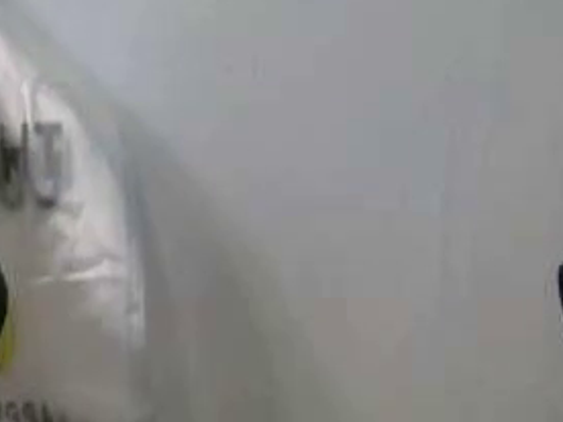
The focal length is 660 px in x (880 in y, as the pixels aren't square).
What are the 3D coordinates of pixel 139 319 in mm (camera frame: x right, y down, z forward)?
(-96, 55, 437)

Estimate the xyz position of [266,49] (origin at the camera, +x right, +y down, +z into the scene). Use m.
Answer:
(-0.012, -0.089, 0.499)

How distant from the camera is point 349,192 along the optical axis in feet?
1.719

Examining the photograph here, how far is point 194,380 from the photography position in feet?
1.741

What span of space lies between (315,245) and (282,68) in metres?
0.106

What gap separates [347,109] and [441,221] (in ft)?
0.333

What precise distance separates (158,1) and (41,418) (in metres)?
0.242

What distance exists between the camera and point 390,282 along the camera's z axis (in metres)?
0.540

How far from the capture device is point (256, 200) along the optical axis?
1.692ft

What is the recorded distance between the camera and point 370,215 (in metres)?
0.529

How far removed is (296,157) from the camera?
1.688ft

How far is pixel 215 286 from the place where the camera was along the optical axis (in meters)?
0.522

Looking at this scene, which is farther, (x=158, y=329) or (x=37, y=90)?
(x=158, y=329)

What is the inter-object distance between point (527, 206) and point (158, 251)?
0.956 ft

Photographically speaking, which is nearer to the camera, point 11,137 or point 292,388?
point 11,137

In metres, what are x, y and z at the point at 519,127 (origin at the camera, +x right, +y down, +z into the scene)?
(0.180, -0.047, 0.532)

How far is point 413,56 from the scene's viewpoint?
51.4 cm

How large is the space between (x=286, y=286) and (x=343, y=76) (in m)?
0.129

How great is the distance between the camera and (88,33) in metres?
0.482

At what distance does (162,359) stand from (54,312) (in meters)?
0.109
